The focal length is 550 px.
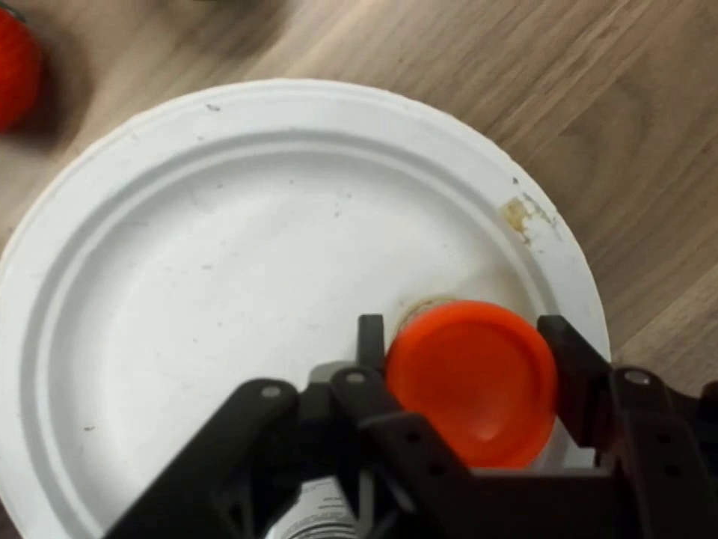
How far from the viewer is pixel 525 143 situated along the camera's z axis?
7.66 inches

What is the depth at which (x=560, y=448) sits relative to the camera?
198mm

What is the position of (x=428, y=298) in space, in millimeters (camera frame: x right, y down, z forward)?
(25, 10, 198)

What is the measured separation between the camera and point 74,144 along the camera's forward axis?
191mm

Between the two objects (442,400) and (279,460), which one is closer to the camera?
(279,460)

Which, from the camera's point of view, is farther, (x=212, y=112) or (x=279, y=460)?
(x=212, y=112)

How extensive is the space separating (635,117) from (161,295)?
7.11 inches

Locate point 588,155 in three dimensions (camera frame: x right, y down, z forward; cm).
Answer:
(8.2, -4.1, 19.6)

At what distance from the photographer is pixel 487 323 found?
14.7 cm

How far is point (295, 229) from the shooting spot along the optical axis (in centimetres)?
19.4

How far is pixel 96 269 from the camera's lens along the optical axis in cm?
19.0

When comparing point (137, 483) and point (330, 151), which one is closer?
point (330, 151)

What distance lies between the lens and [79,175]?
0.171 meters

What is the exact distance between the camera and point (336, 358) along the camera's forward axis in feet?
0.673

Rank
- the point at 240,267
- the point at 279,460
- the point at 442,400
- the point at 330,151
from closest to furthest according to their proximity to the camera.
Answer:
the point at 279,460
the point at 442,400
the point at 330,151
the point at 240,267

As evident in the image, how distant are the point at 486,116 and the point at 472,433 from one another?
0.355ft

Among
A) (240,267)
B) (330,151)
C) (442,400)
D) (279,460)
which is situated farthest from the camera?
(240,267)

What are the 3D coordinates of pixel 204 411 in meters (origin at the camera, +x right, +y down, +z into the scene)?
(-0.058, 0.054, 0.208)

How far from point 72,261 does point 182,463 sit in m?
0.115

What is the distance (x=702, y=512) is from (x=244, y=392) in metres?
0.084

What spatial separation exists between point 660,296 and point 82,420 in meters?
0.220

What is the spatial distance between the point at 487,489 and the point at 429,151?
112 millimetres

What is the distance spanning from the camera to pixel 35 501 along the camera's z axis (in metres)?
0.192
